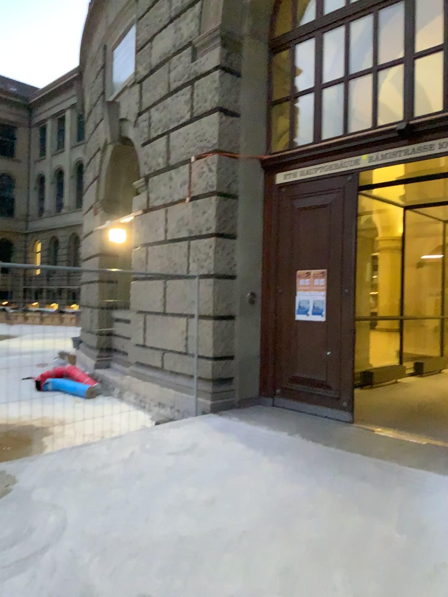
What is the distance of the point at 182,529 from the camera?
3.10 metres

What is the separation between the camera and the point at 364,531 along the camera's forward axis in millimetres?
3088

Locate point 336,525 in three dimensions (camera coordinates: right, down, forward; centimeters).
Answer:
(72, 149, 316)

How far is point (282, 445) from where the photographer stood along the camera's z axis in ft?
14.9

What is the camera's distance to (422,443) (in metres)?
4.77

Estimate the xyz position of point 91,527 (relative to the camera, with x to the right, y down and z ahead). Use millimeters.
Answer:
(-833, 1484, 3129)

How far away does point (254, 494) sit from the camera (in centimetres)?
360

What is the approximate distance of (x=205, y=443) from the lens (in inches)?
179

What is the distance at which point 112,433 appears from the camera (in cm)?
488

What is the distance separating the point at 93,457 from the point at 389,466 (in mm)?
2503

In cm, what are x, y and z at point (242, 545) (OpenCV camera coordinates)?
(11, 147, 288)

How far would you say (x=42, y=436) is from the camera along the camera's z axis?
14.8ft

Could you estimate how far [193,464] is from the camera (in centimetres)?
413

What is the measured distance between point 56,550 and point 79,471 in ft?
3.89
